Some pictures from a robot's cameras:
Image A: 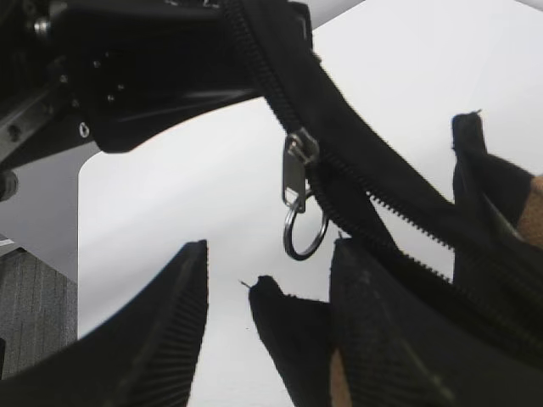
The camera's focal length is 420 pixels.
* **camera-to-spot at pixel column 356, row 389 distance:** 9.5cm.
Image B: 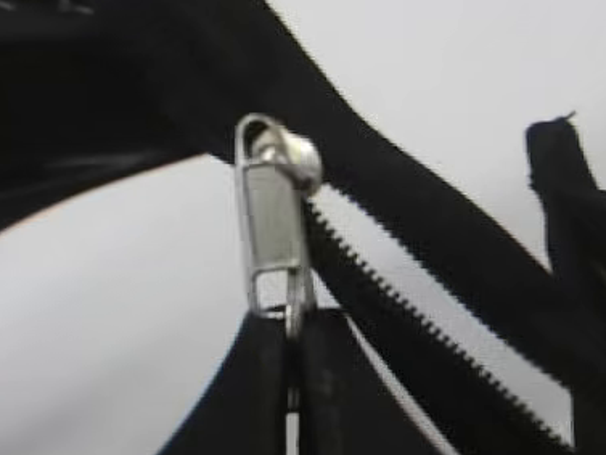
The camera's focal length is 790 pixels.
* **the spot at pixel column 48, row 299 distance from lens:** 46.3cm.
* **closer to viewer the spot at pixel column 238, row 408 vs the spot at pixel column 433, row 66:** The spot at pixel column 238, row 408.
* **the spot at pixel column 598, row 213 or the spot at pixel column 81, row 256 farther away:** The spot at pixel column 81, row 256.
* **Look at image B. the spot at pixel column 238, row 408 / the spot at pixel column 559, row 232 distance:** 8.5cm.
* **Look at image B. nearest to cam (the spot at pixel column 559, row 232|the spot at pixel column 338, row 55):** The spot at pixel column 559, row 232.
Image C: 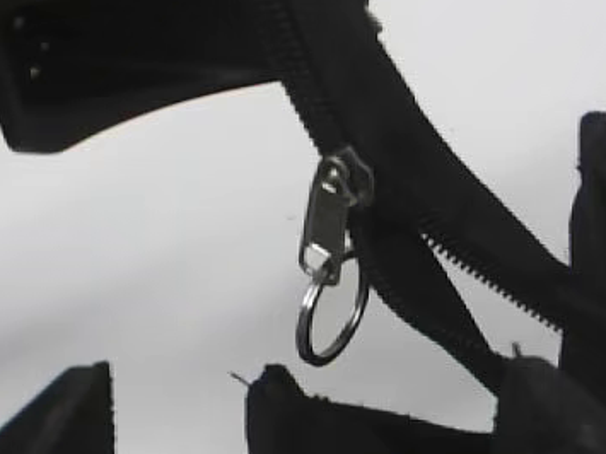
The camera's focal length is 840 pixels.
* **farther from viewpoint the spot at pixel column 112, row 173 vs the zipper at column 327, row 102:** The spot at pixel column 112, row 173.
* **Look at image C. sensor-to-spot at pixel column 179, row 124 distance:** 50.0cm.
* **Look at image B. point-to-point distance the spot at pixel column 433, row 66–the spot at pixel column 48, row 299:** 26.1cm.
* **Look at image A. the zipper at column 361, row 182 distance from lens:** 11.5cm.
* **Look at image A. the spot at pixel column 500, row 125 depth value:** 36.4cm.
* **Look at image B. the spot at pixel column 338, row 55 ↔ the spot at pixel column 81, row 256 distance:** 20.0cm.
